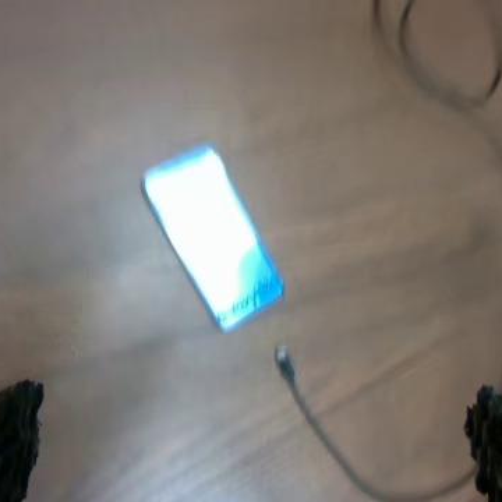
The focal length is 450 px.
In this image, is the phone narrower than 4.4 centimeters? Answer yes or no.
No.
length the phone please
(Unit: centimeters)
15.9 centimeters.
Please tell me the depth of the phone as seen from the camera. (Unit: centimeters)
40.7 centimeters.
